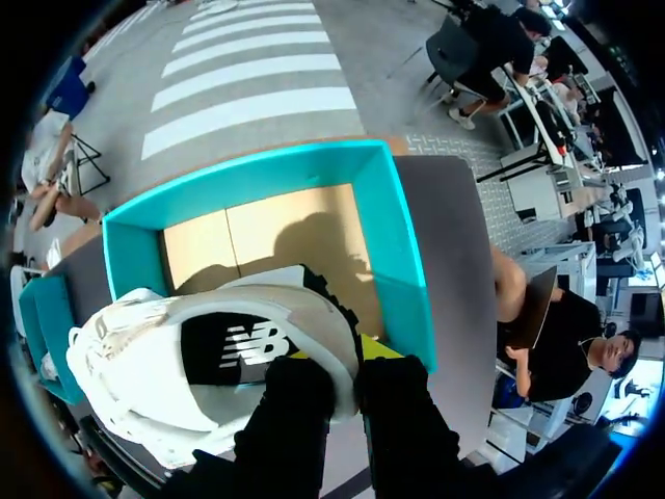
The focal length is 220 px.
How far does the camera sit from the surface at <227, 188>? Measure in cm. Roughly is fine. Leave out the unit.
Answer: 23
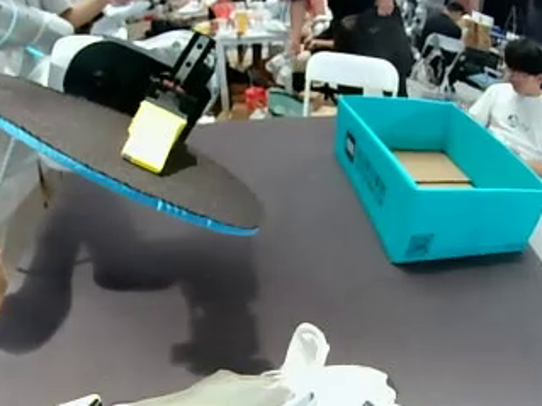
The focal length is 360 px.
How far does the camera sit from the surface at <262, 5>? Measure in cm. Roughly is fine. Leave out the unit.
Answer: 284
